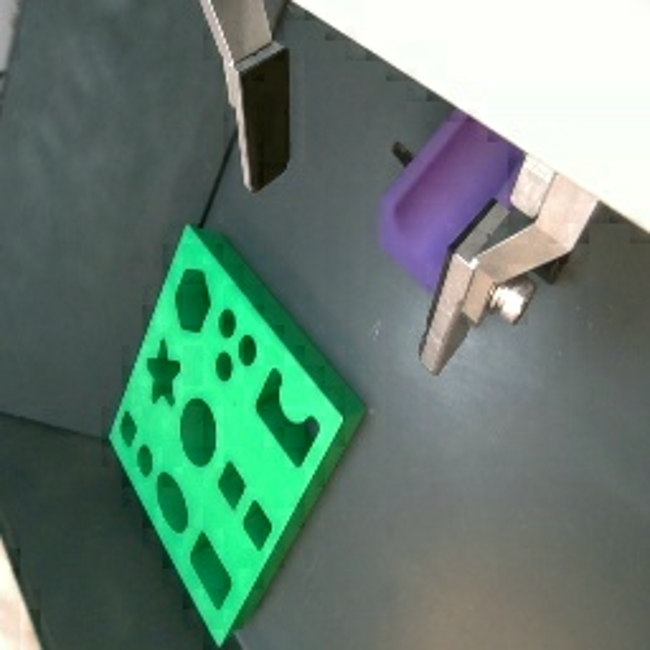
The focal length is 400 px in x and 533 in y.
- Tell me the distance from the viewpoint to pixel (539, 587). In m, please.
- It's about 0.295 m away.
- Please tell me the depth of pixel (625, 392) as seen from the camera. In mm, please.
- About 270 mm from the camera.
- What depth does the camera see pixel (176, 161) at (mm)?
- Approximately 436 mm.
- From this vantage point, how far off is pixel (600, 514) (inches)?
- Roughly 10.9 in from the viewpoint.
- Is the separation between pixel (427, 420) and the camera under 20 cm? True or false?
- False.
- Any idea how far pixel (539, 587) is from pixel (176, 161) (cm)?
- That's roughly 45.2 cm.
